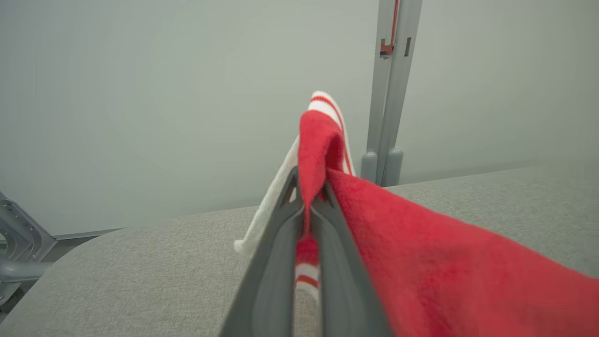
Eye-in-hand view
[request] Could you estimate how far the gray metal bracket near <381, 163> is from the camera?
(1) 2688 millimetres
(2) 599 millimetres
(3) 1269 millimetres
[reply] 2
